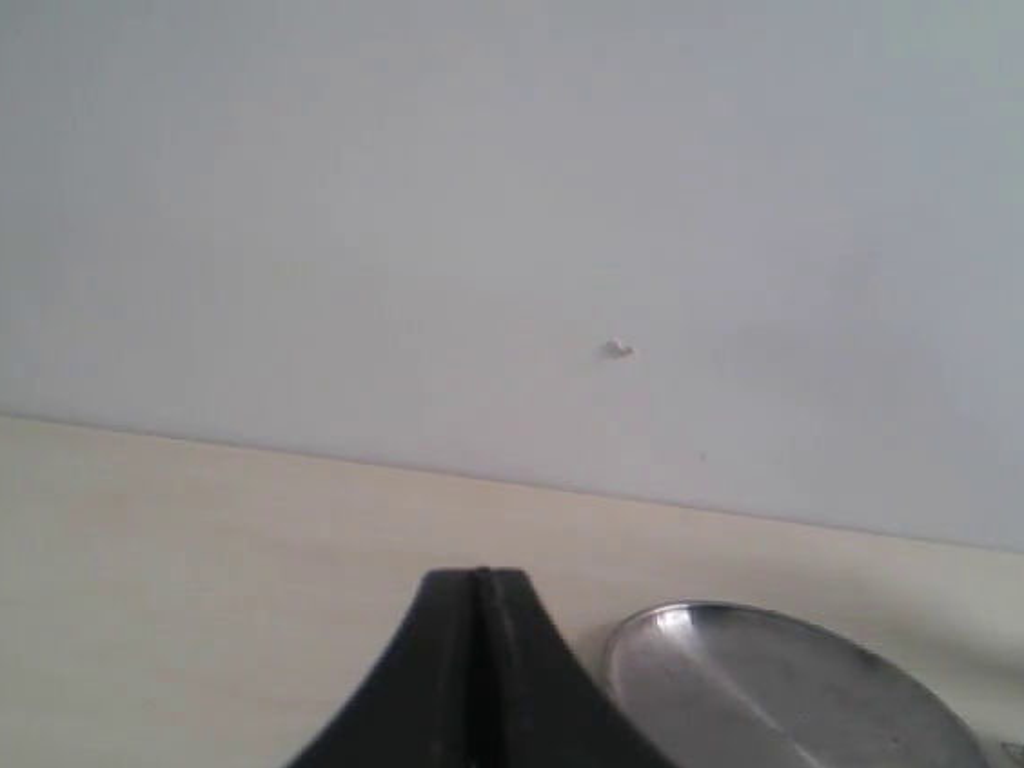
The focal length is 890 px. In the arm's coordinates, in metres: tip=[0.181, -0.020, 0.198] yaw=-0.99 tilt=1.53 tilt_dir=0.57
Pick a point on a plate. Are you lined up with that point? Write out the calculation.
Plate: pixel (805, 725)
Spot straight below the gripper: below the image
Error right in the image ~ 0.214 m
Error up in the image ~ 0.272 m
Image right, in the arm's axes = (cos(yaw), sin(yaw)) = (cos(-0.99), sin(-0.99)) = (0.549, -0.836)
Image up, in the arm's axes = (-sin(yaw), cos(yaw)) = (0.836, 0.549)
Move = error right * image right + error up * image up = 0.214 * (0.549, -0.836) + 0.272 * (0.836, 0.549) = (0.345, -0.030) m
Goal = tip + move = (0.181, -0.020) + (0.345, -0.030) = (0.526, -0.050) m
Distance to move = sqrt(0.345**2 + (-0.030)**2) = 0.346 m
Lined up (within 0.02 m)? 0.346 >= 0.02, so no
